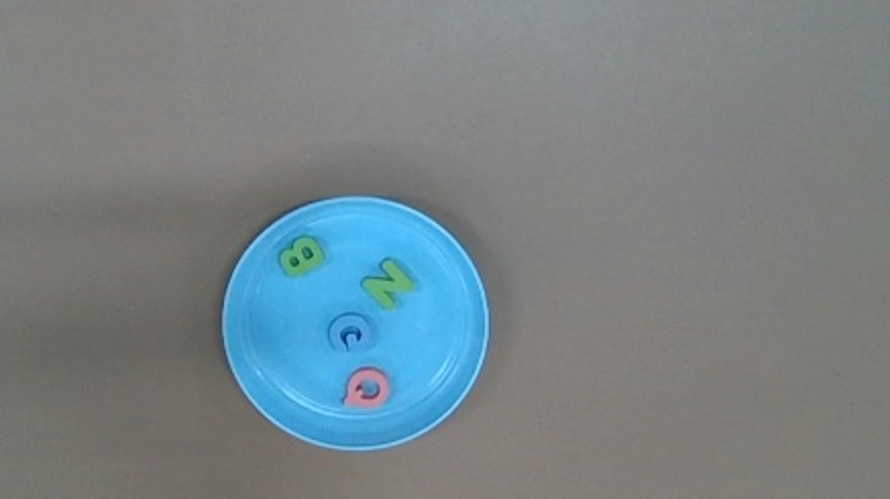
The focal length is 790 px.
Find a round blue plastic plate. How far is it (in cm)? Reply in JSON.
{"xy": [357, 322], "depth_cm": 60.1}
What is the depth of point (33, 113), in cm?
57.2
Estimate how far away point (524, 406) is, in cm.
62.6
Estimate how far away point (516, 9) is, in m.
0.56
